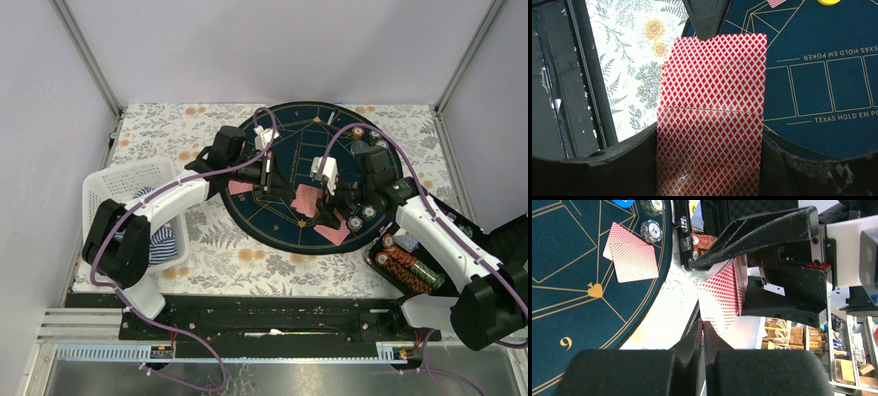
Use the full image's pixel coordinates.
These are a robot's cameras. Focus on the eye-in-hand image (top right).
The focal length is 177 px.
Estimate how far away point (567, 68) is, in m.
0.325
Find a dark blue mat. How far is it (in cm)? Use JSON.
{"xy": [817, 134], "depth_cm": 29.4}
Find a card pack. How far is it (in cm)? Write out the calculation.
Position in the image: (711, 163)
Edges: (657, 112), (762, 117)
Apparent span = sqrt((762 - 657)^2 + (117 - 112)^2) = 105 px
Actual span ≈ 6.3 cm
Depth = focal length * actual span / apparent span = 177 * 6.3 / 105 = 10.6 cm
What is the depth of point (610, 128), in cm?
31.7
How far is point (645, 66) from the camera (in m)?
0.321
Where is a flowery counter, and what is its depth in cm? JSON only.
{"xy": [634, 61], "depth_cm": 32.2}
